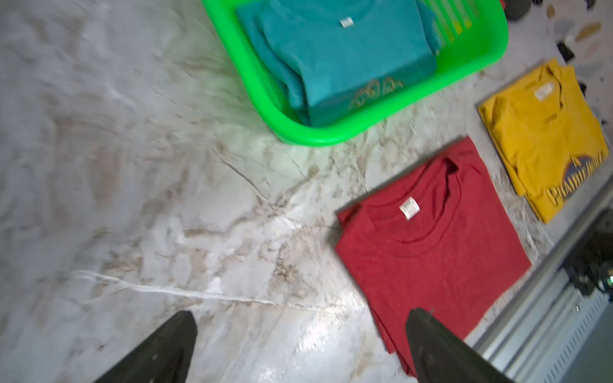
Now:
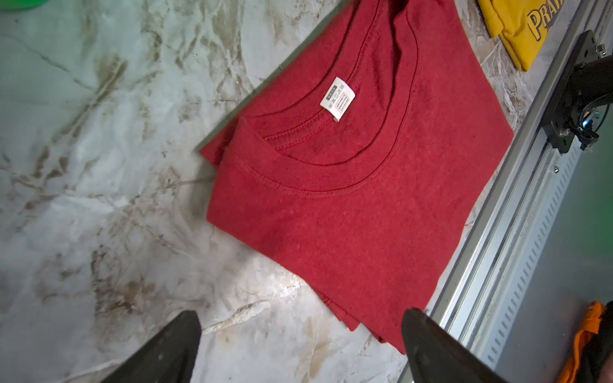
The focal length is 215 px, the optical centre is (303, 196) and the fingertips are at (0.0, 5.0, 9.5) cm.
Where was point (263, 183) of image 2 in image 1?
[363, 239]
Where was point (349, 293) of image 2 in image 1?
[394, 324]
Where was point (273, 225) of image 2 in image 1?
[363, 263]
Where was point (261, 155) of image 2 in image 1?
[366, 225]
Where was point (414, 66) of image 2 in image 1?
[457, 202]
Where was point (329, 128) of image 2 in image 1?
[402, 222]
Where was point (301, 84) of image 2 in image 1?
[391, 195]
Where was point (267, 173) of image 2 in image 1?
[366, 234]
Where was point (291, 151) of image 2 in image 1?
[380, 228]
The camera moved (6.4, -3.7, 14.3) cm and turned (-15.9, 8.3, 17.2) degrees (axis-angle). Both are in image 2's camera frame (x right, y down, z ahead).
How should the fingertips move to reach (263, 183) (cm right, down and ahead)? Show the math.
Same point in image 1: (363, 239)
Lens distortion: small
With the camera's turn undone = (363, 239) rotated by (15.9, -8.3, -17.2) degrees = (331, 165)
Shift in x = 331 - 263 = 68 px
Pixels from centre = 331 - 303 = 28 px
Depth = (focal length * move right - pixels from centre * move ahead) / shift = (215 * 6.4 - 28 * 14.3) / 68 = (1376 - 400.4) / 68 = 975.6 / 68 = 14.3 cm
Right of the camera = (x - centre x) * depth / focal length = (263 - 303) * 14.3 / 215 = -2.7 cm
Down from the camera = (y - centre y) * depth / focal length = (183 - 196) * 14.3 / 215 = -0.9 cm
From the fingertips = (right, down, depth) - fingertips = (-2.7, -0.9, 14.3) - (0.0, 5.0, 9.5) = (-2.7, -5.9, 4.8) cm
Between the fingers? no
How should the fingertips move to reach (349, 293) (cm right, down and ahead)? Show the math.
Same point in image 1: (394, 324)
Lens distortion: small, but non-square pixels can throw off triangulation
Estimated depth ≈ 17.5 cm
Right of the camera ≈ 3.8 cm
Down from the camera ≈ 7.4 cm
From the fingertips = (right, down, depth) - fingertips = (3.8, 7.4, 17.5) - (0.0, 5.0, 9.5) = (3.8, 2.4, 8.0) cm
Between the fingers? no
